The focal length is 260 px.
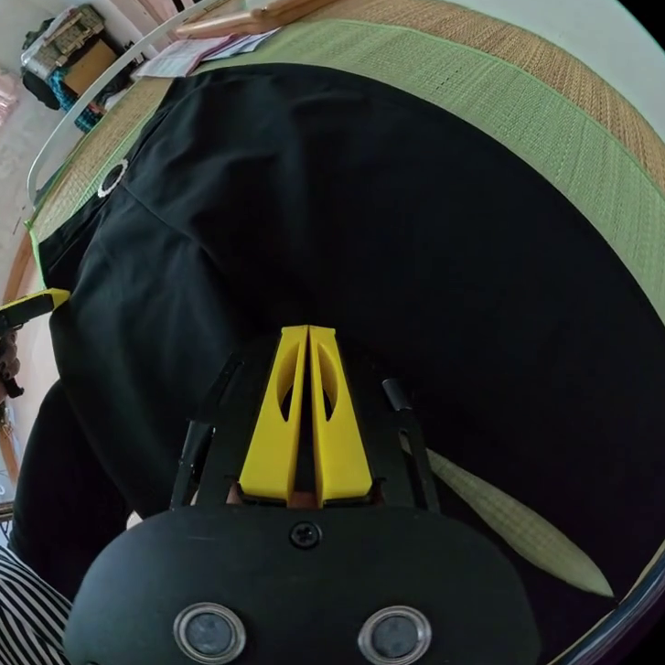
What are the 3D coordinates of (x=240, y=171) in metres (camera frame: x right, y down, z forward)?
(-0.103, -0.188, 0.253)

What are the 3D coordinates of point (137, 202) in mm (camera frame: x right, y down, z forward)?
(-269, -186, 269)

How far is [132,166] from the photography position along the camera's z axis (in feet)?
0.980

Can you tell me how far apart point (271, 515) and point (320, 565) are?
0.015 meters

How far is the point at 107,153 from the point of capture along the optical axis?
37.7cm

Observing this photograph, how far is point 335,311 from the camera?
22.8cm

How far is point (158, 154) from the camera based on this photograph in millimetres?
288

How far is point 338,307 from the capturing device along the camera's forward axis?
0.749ft

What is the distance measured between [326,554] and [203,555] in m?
0.025

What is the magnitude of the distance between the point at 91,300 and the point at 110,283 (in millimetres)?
51

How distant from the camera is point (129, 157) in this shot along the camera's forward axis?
31.1 cm

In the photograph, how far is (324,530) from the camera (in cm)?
4.5

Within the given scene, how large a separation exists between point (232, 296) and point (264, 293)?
0.096 ft

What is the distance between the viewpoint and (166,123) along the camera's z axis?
31.1cm

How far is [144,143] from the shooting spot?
31.3 centimetres

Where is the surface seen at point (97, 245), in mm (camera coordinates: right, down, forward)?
(-349, -135, 271)

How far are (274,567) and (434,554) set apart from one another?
0.034m
